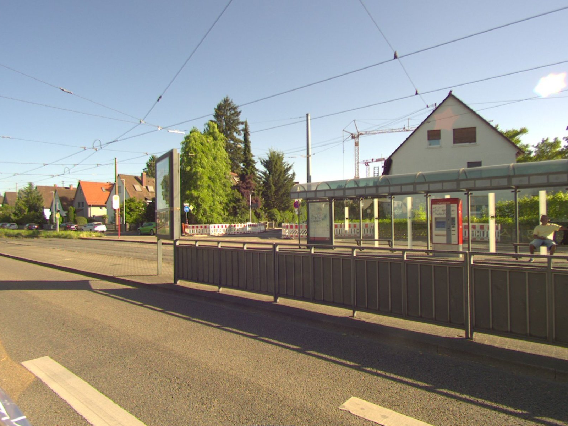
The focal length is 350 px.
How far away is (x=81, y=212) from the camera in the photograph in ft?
237

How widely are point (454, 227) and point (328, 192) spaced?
478cm

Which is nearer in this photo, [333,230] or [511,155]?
[333,230]

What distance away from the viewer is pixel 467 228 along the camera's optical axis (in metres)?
12.6

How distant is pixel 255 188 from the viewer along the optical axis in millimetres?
48558

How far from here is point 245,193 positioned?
43343 millimetres

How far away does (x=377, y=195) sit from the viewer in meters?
14.8

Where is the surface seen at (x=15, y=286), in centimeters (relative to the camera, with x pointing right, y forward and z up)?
(-628, 804, -166)

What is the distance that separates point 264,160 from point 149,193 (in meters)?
24.4

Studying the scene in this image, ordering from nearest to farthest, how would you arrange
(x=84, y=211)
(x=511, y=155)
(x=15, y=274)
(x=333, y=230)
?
(x=15, y=274), (x=333, y=230), (x=511, y=155), (x=84, y=211)

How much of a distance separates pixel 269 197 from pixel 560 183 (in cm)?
4752

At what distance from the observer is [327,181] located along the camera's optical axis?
15.2m

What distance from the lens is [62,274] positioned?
32.3ft

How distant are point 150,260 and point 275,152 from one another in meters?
47.8

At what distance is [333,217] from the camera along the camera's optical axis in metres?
16.0

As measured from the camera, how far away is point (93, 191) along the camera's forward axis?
73.9 m

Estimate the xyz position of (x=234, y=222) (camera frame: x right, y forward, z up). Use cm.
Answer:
(-577, 4087, -101)

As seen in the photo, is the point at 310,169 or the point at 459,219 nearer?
the point at 459,219

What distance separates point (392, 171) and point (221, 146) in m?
20.5

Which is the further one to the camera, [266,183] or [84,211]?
[84,211]

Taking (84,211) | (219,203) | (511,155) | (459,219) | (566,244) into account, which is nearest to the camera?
(566,244)

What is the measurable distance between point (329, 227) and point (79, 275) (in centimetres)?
1015

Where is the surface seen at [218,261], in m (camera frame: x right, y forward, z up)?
(-1.25, 6.68, -0.89)
